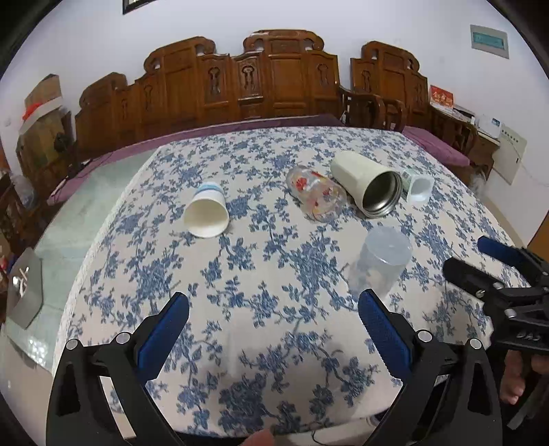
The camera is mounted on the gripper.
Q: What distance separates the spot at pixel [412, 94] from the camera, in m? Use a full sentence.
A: Relative to the camera, the spot at pixel [412, 94] sits at a depth of 1.103 m.
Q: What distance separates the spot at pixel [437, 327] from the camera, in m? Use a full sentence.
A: Relative to the camera, the spot at pixel [437, 327] sits at a depth of 0.192 m.
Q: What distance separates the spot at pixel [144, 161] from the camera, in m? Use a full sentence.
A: Relative to the camera, the spot at pixel [144, 161] sits at a depth of 0.600 m.
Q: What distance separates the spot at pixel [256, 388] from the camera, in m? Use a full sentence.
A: Relative to the camera, the spot at pixel [256, 388] sits at a depth of 0.172 m.
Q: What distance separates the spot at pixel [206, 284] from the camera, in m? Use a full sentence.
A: Relative to the camera, the spot at pixel [206, 284] sits at a depth of 0.264 m.
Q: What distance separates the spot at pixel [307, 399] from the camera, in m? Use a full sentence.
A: Relative to the camera, the spot at pixel [307, 399] sits at a depth of 0.160 m.
